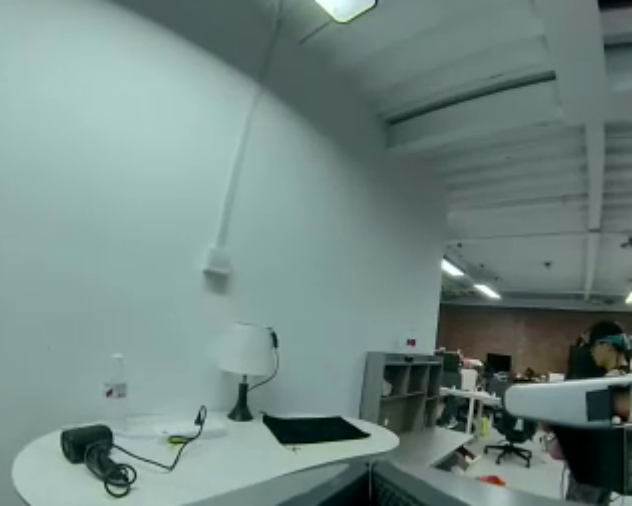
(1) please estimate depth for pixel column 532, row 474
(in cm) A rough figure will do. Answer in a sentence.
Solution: The z-distance from the camera to pixel column 532, row 474 is 220 cm.
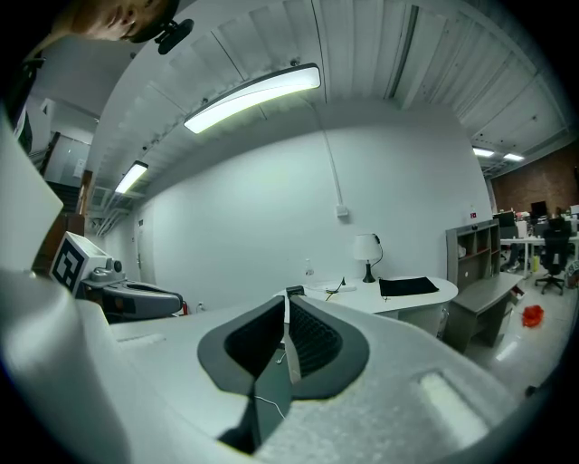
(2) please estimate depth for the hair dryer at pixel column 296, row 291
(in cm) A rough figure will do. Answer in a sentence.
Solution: The z-distance from the camera to the hair dryer at pixel column 296, row 291 is 86 cm.
